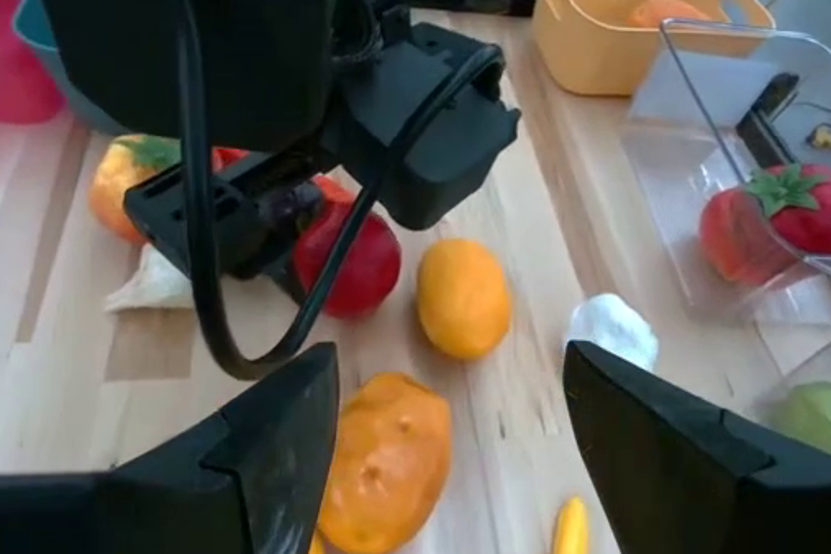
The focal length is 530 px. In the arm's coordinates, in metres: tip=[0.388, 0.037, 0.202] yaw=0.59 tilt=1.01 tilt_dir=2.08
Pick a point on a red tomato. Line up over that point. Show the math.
Red tomato: pixel (369, 272)
Going straight down, the gripper lands at: (381, 532)
Offset right in the picture ~ -0.011 m
Offset up in the picture ~ 0.135 m
Picture right, in the arm's axes = (cos(yaw), sin(yaw)) = (cos(0.59), sin(0.59)) = (0.831, 0.556)
Picture up, in the arm's axes = (-sin(yaw), cos(yaw)) = (-0.556, 0.831)
Move = offset right * picture right + offset up * picture up = -0.011 * (0.831, 0.556) + 0.135 * (-0.556, 0.831) = (-0.084, 0.106) m
Goal = tip + move = (0.388, 0.037) + (-0.084, 0.106) = (0.304, 0.143) m
Distance to move = sqrt((-0.084)**2 + 0.106**2) = 0.135 m
Lined up already (within 0.02 m)? 0.135 >= 0.02, so no
